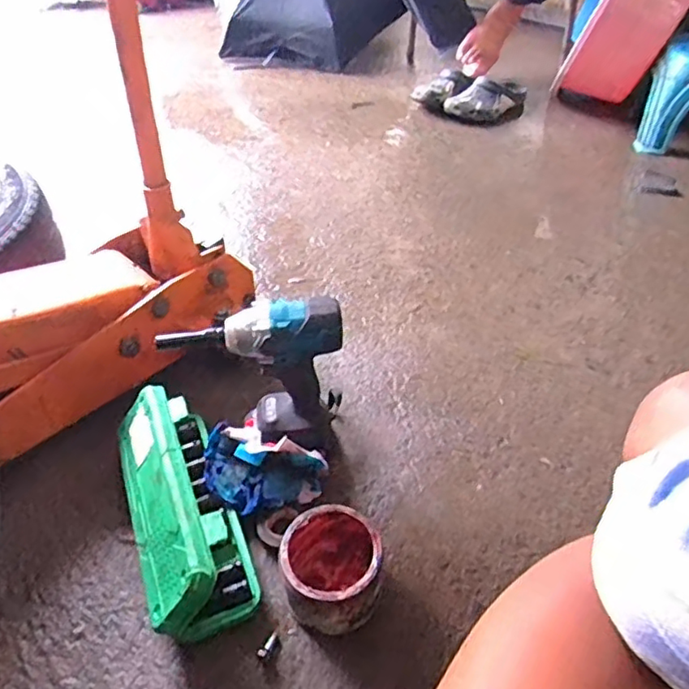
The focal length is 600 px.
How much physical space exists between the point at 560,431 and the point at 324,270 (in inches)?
19.39

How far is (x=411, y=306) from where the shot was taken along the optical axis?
3.306ft

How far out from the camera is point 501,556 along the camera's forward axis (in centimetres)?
68.8

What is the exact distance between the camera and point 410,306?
1.008 meters

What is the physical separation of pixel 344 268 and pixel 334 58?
1.099 metres

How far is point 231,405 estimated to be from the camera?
34.11 inches

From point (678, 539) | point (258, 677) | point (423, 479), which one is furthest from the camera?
point (423, 479)

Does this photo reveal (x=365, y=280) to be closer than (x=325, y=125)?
Yes

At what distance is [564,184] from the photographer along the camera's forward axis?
1.317m

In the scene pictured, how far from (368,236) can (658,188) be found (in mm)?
658

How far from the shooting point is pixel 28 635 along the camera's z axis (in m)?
0.642

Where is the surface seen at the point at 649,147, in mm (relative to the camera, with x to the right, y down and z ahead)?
(762, -494, 1470)

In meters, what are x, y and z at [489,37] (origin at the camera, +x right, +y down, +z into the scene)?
(0.426, -0.900, 1.701)

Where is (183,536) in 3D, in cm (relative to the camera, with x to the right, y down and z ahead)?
(-16.0, 19.1, 60.3)

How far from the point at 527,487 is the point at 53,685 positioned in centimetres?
55.8

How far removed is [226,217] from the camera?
48.76 inches

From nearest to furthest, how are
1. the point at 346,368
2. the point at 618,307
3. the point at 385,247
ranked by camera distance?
the point at 346,368
the point at 618,307
the point at 385,247

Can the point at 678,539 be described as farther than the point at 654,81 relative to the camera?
No

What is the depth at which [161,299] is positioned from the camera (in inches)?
32.63

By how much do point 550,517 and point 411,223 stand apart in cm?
65.8

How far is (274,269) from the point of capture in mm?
1081

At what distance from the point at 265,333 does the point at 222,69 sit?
159.0cm

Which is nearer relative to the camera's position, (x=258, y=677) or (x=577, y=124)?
(x=258, y=677)
